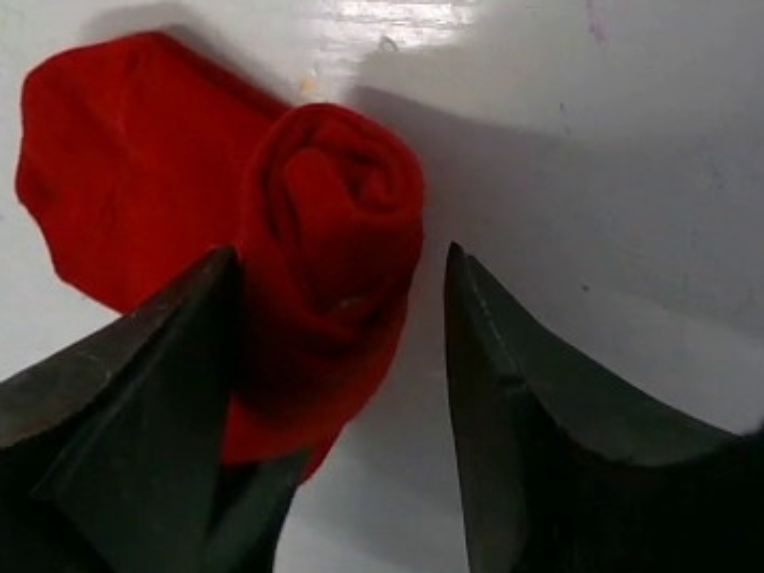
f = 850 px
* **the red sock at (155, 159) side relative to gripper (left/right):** left
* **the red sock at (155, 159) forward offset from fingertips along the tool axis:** 3.3 cm
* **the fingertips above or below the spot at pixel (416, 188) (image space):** below
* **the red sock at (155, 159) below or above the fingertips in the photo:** above
